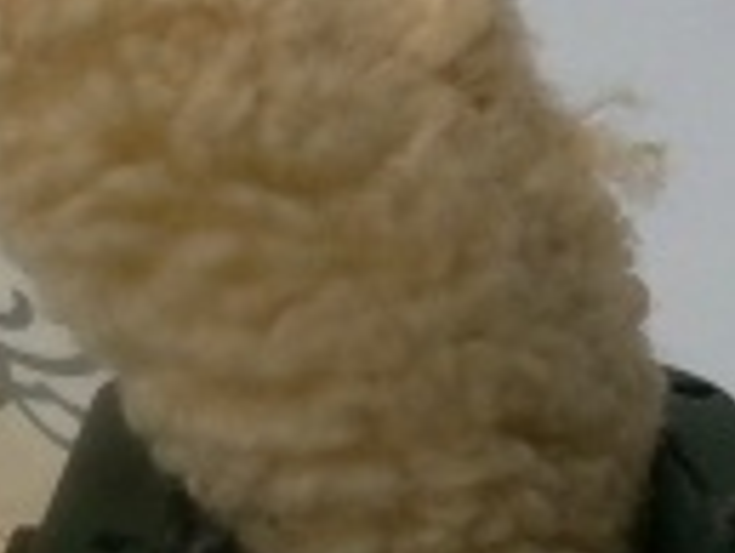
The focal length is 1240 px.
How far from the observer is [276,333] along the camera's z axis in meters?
0.07

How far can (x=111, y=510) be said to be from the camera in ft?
0.26

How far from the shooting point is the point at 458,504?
2.99 inches

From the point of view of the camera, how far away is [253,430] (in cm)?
7.4

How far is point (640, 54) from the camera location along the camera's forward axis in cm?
23.1

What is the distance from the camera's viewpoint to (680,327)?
0.19 metres

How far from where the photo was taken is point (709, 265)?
0.657 ft
